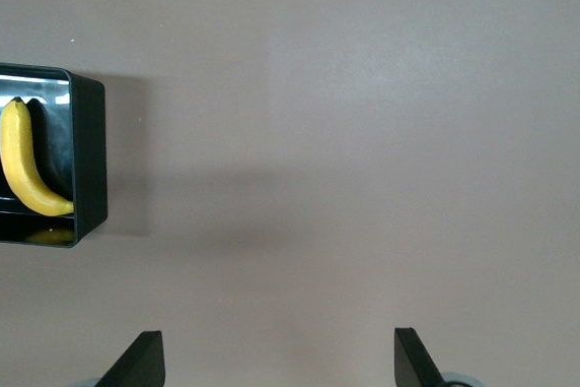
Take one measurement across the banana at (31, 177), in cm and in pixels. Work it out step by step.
Real size: about 16.4 cm
Edge pixels: (1, 112), (50, 216)
Size in the image = sqrt((50 - 1)^2 + (216 - 112)^2) = 115 px
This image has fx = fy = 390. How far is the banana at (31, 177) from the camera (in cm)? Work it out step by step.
Depth = focal length * real size / size in the image = 390 * 16.4 / 115 = 55.6 cm
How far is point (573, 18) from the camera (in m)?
0.554
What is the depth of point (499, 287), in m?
0.638
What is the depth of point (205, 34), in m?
0.574
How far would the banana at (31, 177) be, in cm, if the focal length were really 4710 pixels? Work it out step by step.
Depth = focal length * real size / size in the image = 4710 * 16.4 / 115 = 671.7 cm
